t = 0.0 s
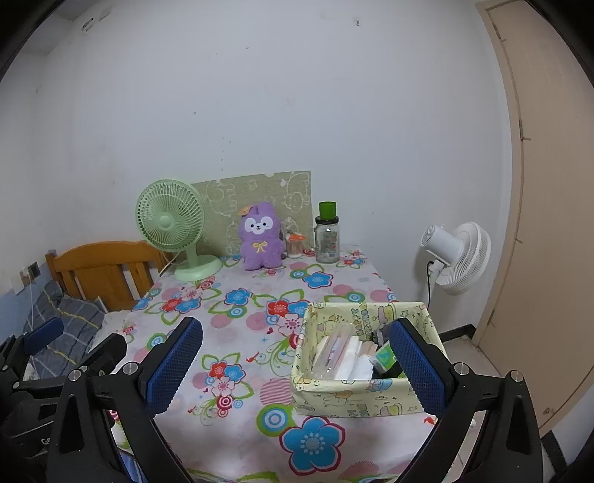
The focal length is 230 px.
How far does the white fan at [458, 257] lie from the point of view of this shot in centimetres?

67.4 centimeters

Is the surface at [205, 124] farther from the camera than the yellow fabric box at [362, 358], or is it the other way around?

the surface at [205, 124]

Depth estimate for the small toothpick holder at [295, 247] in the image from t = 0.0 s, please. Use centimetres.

76.7 centimeters

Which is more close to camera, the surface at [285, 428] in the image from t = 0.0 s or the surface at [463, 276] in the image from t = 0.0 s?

the surface at [285, 428] in the image from t = 0.0 s

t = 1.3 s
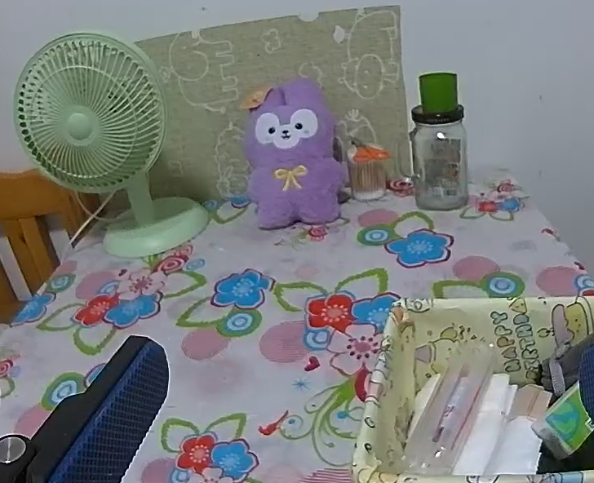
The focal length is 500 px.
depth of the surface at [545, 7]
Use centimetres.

66.4 centimeters

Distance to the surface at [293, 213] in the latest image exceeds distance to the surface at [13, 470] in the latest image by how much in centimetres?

64.3 centimeters

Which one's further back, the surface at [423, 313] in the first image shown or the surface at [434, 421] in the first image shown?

the surface at [423, 313] in the first image shown

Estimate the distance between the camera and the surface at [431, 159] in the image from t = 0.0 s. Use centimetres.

73.6 centimeters

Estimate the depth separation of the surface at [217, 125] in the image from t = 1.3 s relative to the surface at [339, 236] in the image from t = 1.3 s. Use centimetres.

13.8 centimeters

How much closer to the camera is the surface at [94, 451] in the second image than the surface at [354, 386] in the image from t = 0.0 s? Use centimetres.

13.2 centimeters

